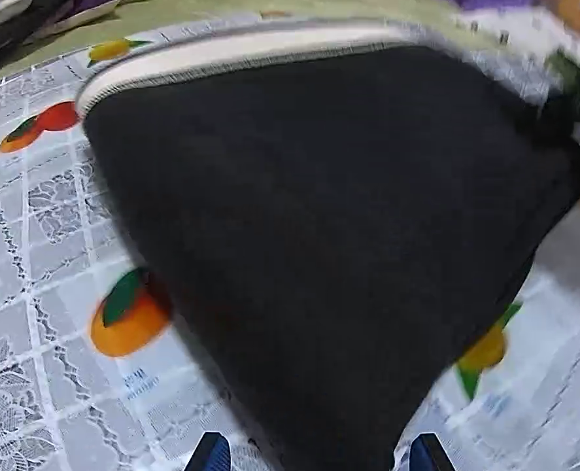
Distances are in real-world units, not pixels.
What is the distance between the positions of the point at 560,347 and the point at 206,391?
20.1cm

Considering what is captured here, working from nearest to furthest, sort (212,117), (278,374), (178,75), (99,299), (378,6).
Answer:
1. (278,374)
2. (99,299)
3. (212,117)
4. (178,75)
5. (378,6)

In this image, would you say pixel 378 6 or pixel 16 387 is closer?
pixel 16 387

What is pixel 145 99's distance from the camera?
22.4cm

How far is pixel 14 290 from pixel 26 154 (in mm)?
148

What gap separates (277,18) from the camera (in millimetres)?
530

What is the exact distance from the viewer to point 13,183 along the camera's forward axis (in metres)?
0.255

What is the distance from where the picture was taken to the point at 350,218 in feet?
0.605

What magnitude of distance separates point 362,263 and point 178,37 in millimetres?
428

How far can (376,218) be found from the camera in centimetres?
18.9

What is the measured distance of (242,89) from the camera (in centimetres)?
24.3

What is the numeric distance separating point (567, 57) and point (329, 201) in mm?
940

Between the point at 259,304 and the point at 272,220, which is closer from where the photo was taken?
the point at 259,304

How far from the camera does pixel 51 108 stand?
0.329 m

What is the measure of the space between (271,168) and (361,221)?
0.051 m

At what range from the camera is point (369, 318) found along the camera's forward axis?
15.3 centimetres

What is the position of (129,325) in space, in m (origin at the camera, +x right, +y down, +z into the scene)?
(-0.077, 0.040, 0.179)

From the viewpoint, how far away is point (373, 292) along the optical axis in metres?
0.161

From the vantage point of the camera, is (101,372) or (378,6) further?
(378,6)

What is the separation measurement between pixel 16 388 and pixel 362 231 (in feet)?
0.589

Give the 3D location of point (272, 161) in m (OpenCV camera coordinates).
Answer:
(-0.009, -0.038, 0.200)

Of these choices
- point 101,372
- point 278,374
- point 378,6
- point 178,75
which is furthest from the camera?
point 378,6

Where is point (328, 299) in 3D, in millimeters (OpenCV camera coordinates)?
(15, 25, 153)
